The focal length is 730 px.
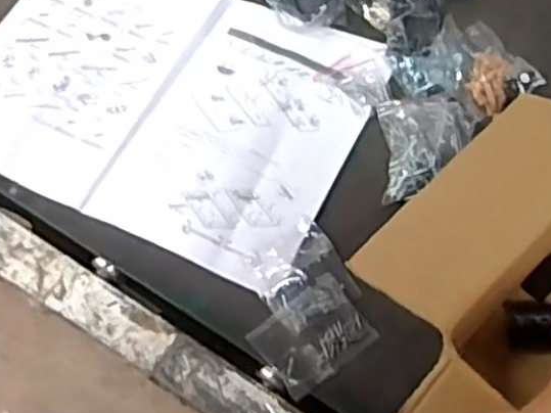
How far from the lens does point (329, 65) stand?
0.776m

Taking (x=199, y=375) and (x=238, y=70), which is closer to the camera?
(x=199, y=375)

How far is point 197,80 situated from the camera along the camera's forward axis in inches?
30.43

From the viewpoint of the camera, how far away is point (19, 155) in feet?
2.484

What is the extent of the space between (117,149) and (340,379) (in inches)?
12.67

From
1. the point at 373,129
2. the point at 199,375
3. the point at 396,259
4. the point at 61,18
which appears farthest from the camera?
the point at 61,18

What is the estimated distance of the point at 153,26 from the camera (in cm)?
81.1

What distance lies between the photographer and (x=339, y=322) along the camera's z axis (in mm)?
645

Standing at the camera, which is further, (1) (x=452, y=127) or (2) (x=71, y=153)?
(2) (x=71, y=153)

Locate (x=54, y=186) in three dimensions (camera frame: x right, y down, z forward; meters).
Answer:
(-0.213, -0.019, 0.737)

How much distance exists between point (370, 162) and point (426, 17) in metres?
0.172

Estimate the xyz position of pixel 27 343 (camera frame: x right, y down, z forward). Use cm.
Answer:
(-52.3, 29.3, 160.2)

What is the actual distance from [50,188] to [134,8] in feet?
0.746

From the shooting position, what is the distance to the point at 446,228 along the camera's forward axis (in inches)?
23.56

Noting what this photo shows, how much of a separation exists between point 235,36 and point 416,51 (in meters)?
0.193

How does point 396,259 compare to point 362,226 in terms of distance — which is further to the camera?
point 362,226

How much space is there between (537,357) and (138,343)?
1.165 feet

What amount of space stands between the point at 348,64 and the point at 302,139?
10.6 centimetres

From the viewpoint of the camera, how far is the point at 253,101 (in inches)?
29.58

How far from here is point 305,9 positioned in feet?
2.509

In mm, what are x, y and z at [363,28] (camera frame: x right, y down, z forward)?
(95, -192, 784)

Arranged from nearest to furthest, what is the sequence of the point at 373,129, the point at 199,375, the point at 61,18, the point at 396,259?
1. the point at 396,259
2. the point at 199,375
3. the point at 373,129
4. the point at 61,18

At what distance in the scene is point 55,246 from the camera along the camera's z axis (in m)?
0.723
